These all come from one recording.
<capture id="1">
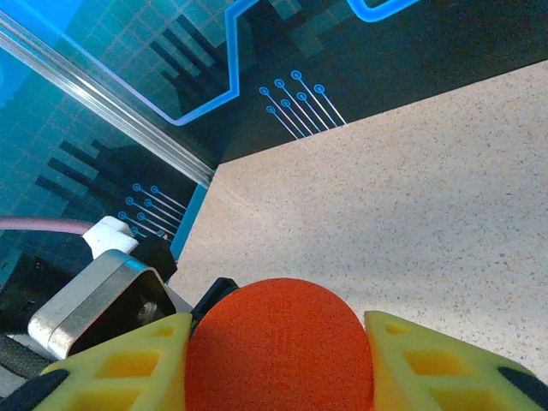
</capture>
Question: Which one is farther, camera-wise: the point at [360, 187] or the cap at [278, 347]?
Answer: the point at [360, 187]

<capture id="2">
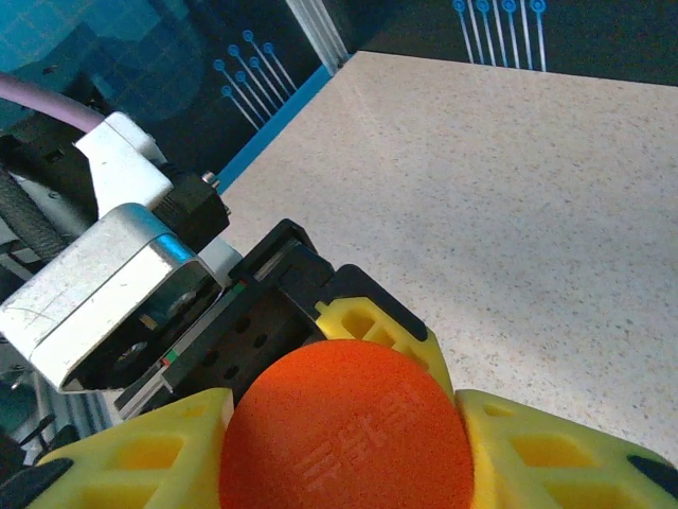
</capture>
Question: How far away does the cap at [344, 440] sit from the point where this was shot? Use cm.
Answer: 7.4 cm

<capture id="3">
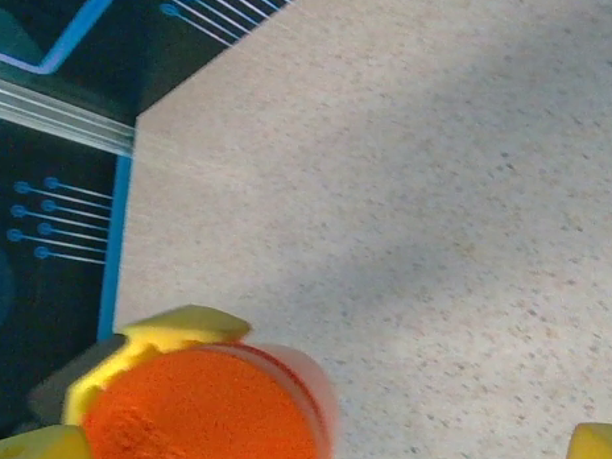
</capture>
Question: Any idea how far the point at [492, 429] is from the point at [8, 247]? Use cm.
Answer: 70.5 cm

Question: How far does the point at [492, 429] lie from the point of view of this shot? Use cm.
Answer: 30.4 cm

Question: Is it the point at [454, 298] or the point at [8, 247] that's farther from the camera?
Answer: the point at [8, 247]

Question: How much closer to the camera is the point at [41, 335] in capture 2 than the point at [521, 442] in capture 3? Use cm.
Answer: 20.1 cm

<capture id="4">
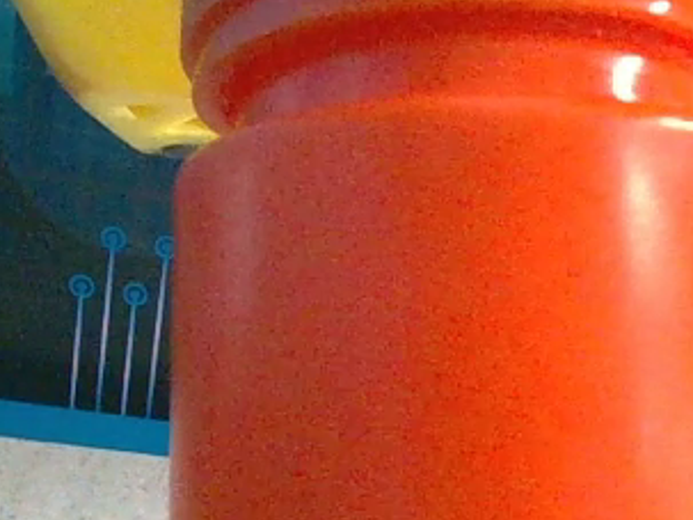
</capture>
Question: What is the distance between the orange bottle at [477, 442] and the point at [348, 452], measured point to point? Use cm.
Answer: 0.8 cm

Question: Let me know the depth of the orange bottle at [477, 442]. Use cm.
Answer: 5.1 cm

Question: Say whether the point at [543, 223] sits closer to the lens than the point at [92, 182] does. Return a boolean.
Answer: true

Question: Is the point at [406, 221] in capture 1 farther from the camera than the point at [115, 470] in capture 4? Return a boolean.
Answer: false

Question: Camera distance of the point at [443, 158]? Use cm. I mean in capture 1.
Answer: 42.4 cm

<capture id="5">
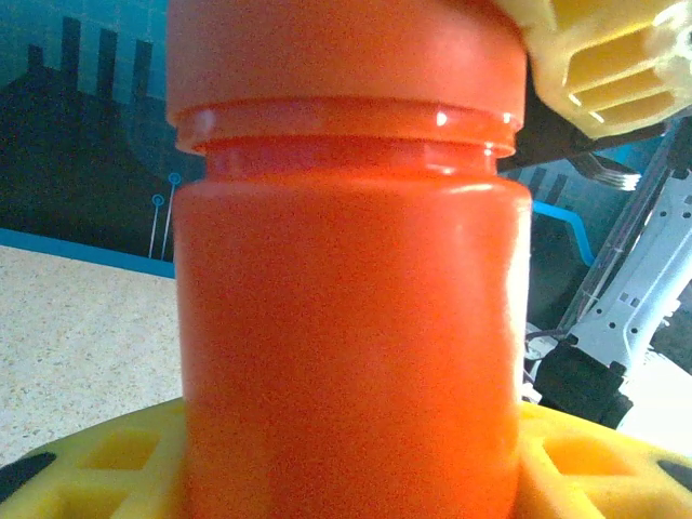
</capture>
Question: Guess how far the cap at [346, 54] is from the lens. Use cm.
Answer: 4.7 cm

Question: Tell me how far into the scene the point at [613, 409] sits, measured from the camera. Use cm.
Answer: 40.8 cm

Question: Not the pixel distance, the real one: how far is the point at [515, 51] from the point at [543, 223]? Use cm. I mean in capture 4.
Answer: 1.2 cm

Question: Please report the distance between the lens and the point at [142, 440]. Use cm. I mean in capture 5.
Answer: 7.0 cm

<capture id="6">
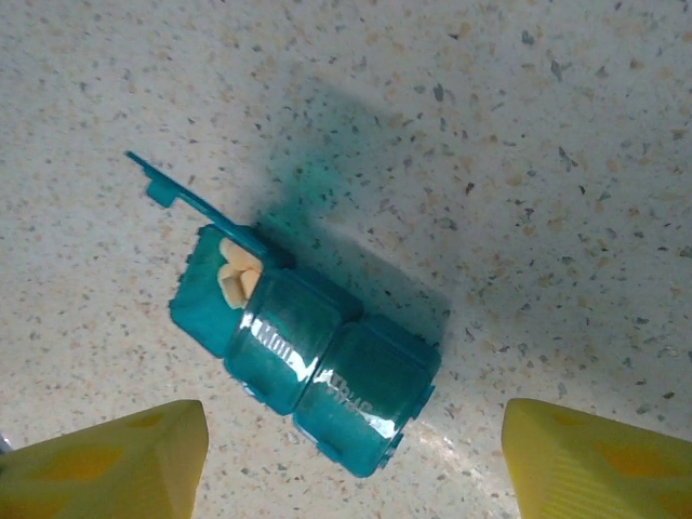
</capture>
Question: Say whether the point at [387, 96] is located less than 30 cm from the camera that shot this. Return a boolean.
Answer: true

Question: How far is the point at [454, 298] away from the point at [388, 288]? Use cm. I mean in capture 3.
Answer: 5.8 cm

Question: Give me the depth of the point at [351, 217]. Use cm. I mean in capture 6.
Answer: 13.8 cm

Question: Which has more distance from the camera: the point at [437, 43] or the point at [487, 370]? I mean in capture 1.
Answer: the point at [437, 43]

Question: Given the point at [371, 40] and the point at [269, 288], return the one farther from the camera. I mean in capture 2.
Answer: the point at [371, 40]

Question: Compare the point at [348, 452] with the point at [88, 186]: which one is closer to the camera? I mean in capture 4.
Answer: the point at [348, 452]

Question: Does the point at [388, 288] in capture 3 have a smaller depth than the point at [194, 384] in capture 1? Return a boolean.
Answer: false

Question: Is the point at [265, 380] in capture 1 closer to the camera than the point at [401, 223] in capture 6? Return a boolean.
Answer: true

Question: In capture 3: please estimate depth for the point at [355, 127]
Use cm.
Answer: 45.5 cm

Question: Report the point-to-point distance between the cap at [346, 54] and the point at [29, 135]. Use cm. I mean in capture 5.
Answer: 69.0 cm

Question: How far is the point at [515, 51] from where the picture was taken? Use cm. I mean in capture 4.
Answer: 5.6 cm

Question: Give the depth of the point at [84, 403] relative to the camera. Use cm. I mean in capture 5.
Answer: 37.4 cm

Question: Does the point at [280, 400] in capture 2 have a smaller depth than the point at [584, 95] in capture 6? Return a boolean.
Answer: true

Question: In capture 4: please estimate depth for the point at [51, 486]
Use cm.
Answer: 58.0 cm

